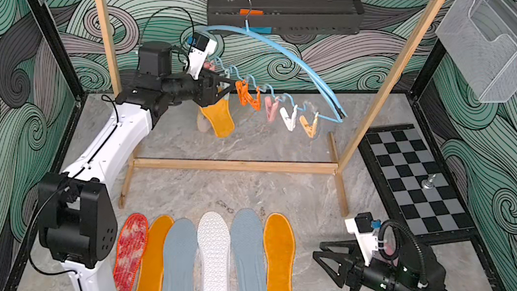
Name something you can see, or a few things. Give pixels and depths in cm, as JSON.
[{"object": "beige insole", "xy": [204, 123], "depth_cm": 99.5}, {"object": "white insole", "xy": [214, 238], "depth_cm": 89.7}, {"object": "red patterned insole", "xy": [132, 234], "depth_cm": 90.6}, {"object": "black white chessboard", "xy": [420, 193], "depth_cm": 94.1}, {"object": "wooden clothes rack", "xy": [339, 170], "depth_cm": 100.4}, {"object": "pink microphone", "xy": [387, 245], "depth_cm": 66.8}]
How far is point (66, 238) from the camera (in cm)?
50.3
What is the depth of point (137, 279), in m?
0.839
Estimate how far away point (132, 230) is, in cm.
91.2
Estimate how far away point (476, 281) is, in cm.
84.0
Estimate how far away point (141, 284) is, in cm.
83.1
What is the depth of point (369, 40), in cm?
111.3
